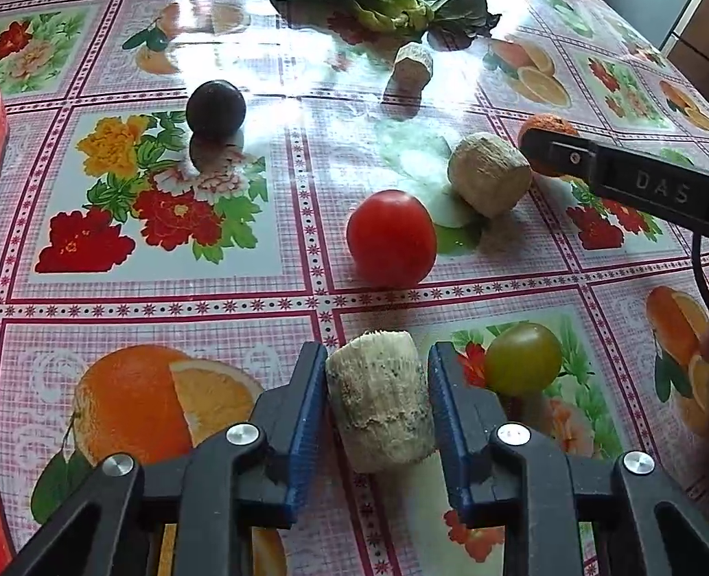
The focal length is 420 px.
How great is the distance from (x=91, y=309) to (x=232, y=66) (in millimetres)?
156

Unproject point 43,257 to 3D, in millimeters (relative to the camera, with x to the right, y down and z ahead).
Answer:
(-119, -8, 130)

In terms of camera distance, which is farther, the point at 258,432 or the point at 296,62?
the point at 296,62

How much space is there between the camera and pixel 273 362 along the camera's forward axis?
0.13 metres

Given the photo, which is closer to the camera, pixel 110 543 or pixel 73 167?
pixel 110 543

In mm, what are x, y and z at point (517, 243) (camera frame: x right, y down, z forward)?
(75, -20, 185)

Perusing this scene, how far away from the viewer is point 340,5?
0.821ft

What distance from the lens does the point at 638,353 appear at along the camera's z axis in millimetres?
167

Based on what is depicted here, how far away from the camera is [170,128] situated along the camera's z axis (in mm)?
175

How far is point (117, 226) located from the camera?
0.14 m

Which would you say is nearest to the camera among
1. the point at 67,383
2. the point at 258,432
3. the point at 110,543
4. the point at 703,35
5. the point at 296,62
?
the point at 110,543

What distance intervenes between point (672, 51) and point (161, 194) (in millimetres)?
1528

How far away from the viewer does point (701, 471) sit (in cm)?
13.8

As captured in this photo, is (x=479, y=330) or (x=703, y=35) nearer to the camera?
(x=479, y=330)

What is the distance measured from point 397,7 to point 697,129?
33.6cm

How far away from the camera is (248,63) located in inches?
8.30

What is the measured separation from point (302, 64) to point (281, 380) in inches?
7.17

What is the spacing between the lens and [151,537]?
6.8cm

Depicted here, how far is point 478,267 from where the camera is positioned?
0.17 meters

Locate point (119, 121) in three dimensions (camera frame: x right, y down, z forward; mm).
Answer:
(-116, -78, 172)

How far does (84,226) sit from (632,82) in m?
0.47

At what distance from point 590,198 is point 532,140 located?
0.07m

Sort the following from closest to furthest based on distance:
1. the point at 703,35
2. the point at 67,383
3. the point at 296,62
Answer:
1. the point at 67,383
2. the point at 296,62
3. the point at 703,35
